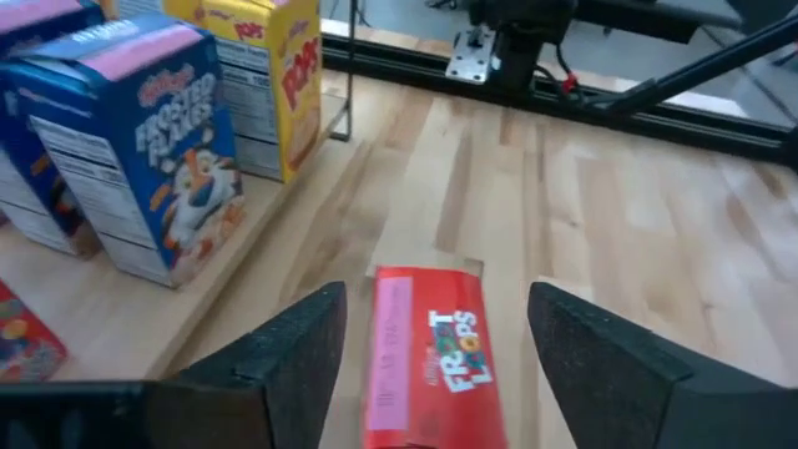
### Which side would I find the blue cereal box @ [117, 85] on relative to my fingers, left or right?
Left

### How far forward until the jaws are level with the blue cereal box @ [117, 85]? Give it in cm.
6 cm

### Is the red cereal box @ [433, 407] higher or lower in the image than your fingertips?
Lower

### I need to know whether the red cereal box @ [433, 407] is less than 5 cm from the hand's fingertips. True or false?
True

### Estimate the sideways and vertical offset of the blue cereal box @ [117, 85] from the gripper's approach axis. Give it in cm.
Left 12 cm, then up 5 cm

